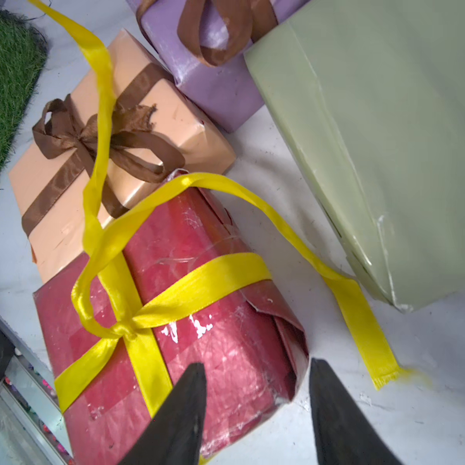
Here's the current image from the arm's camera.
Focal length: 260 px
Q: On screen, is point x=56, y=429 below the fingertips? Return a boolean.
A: True
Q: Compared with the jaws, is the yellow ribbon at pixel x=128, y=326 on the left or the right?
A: Left
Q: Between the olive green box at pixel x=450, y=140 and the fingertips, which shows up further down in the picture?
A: The fingertips
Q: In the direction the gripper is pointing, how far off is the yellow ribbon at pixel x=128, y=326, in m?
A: 0.041 m
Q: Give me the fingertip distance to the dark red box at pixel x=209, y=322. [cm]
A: 4.7 cm
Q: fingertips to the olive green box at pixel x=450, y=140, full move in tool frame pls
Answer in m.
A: 0.090 m right; 0.067 m up; 0.064 m forward
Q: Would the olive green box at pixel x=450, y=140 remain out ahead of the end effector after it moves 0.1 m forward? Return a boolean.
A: False
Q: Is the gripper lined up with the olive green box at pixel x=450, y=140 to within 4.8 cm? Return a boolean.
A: False
